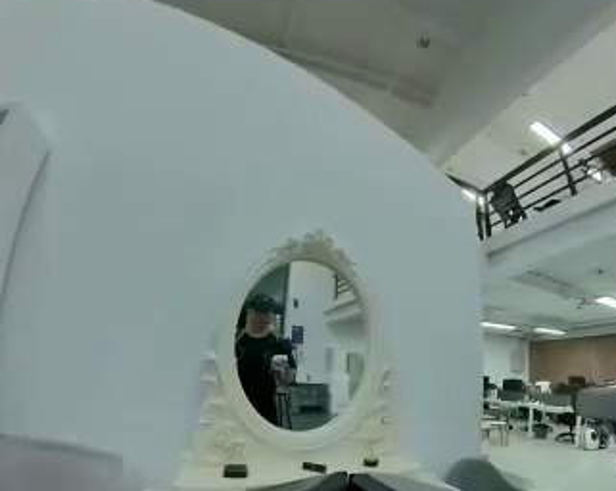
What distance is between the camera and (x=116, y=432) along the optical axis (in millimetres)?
642

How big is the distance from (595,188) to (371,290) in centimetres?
276.7

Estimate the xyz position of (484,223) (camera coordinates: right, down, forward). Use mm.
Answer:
(2387, -417, 3661)

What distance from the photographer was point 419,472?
644 mm

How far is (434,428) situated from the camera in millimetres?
880

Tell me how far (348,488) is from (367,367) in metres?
0.919

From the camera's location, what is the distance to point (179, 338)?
2.604ft

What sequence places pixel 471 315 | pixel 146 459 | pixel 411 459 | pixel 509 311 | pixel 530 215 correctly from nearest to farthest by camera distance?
1. pixel 146 459
2. pixel 411 459
3. pixel 471 315
4. pixel 530 215
5. pixel 509 311

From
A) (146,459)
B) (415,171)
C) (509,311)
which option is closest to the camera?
(146,459)

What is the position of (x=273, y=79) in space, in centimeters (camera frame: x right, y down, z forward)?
(-16.2, -75.2, 131.0)

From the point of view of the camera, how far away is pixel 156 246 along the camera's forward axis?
888 mm

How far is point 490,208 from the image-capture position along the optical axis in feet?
12.251

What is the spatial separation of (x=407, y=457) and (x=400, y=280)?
0.674m

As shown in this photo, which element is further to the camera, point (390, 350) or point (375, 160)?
point (375, 160)

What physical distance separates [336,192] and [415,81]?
15.960ft

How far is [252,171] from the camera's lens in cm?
107.3

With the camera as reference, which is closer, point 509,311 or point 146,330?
point 146,330

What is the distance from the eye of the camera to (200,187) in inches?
39.43

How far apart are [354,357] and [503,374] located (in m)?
6.095

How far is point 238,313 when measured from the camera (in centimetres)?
85.5

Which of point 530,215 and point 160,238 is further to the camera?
point 530,215

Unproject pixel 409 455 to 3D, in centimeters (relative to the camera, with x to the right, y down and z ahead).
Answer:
(36.3, 74.1, 80.9)

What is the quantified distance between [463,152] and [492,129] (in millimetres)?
714
